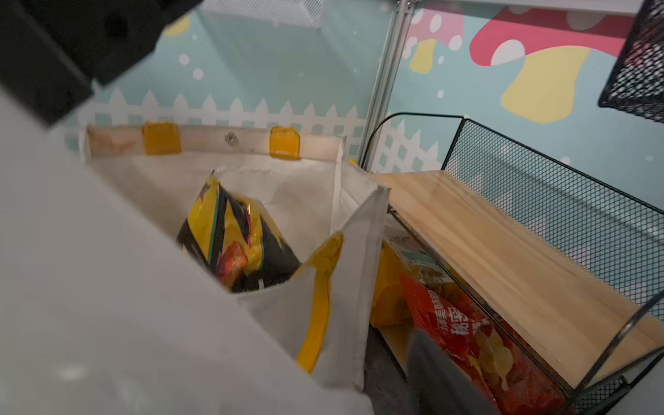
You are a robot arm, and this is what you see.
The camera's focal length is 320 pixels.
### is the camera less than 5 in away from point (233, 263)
no

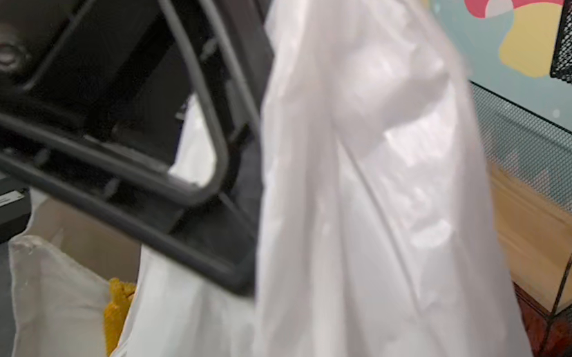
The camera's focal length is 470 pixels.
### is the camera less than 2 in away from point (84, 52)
no

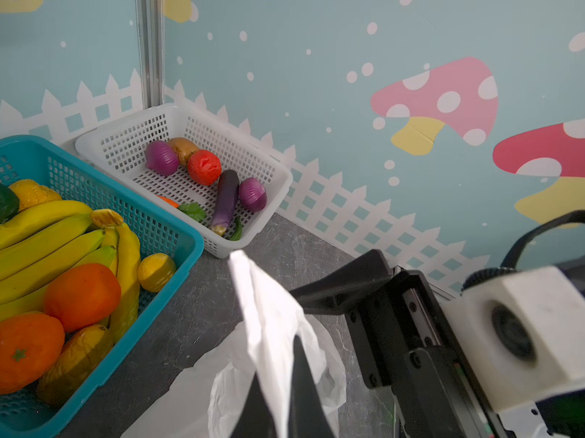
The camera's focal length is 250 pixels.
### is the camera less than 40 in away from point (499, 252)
yes

